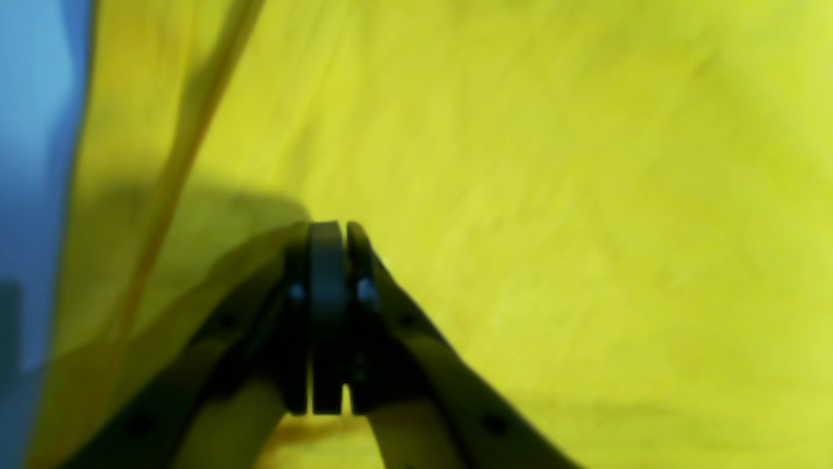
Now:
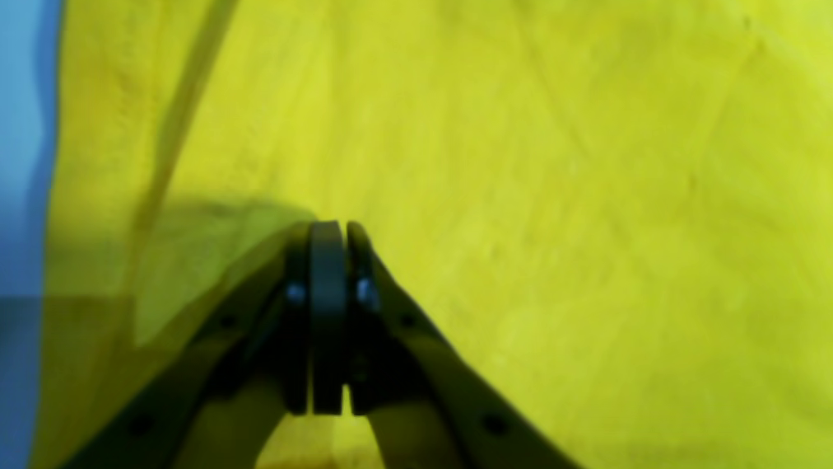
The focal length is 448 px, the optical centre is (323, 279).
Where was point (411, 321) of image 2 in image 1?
on the gripper
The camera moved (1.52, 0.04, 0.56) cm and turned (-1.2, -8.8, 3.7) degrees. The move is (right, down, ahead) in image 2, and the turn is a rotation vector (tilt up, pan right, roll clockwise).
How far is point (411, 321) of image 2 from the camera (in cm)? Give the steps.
Match in image 1: it moves with the camera, so can't triangulate
Depth by eye: about 8.7 cm
